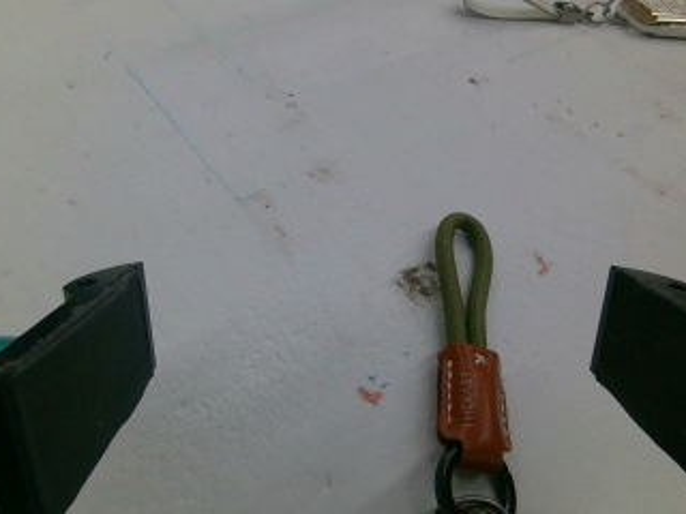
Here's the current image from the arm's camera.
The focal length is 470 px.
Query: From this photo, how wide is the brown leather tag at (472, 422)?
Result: 2.2 centimetres
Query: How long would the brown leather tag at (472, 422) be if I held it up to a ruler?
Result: 3.9 centimetres
